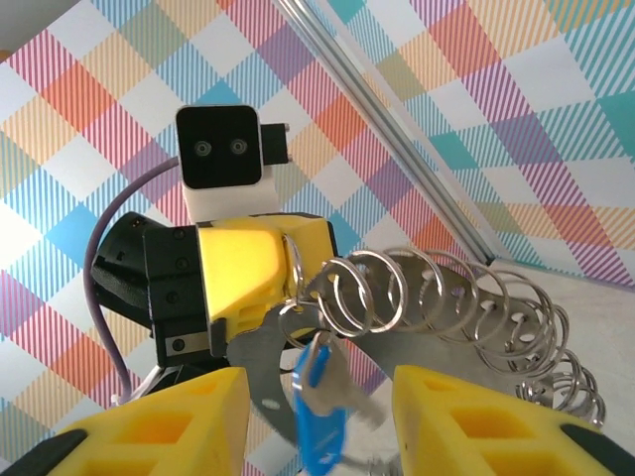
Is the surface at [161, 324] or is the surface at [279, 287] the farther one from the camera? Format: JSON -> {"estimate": "surface at [161, 324]"}
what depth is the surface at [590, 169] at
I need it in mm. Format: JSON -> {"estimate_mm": 529}
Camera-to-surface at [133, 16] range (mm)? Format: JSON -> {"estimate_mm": 690}
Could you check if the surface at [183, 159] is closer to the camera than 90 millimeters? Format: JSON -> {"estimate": false}
